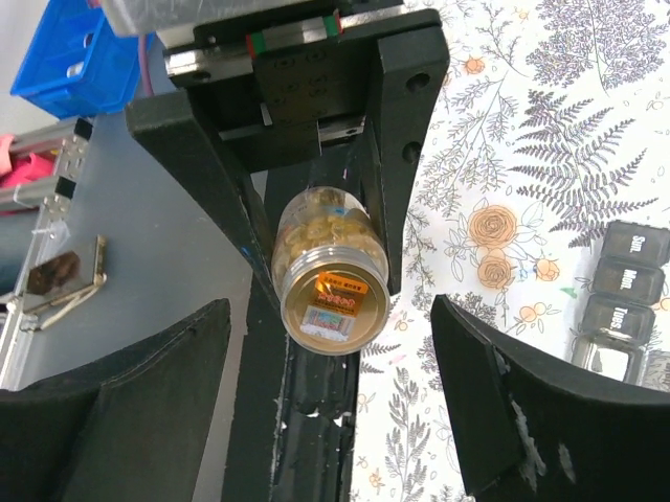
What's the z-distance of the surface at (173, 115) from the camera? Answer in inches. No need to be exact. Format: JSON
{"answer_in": 5}
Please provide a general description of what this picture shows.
A dark robotic gripper is positioned around a jar with an orange label on its lid, above a grey surface and a white cloth printed with ferns and flowers.
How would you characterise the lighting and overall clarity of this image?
Brightly lit and mostly clear
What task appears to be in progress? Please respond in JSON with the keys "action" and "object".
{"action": "grasping", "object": "jar"}
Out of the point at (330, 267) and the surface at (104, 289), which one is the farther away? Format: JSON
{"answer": "surface at (104, 289)"}
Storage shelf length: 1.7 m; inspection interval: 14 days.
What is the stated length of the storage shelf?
1.7 m
